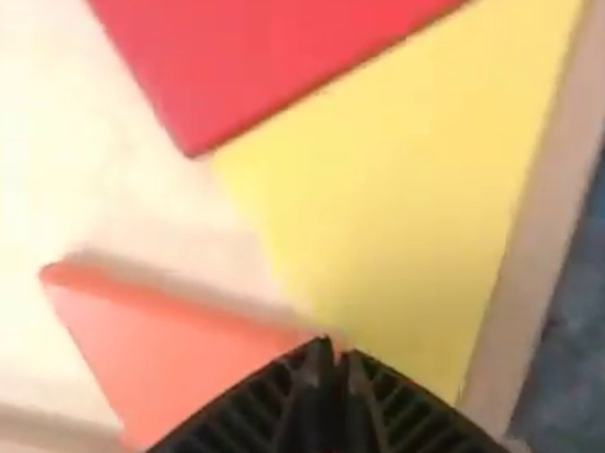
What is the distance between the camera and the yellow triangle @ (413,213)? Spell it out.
five inches

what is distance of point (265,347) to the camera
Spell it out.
five inches

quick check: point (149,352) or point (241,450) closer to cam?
point (241,450)

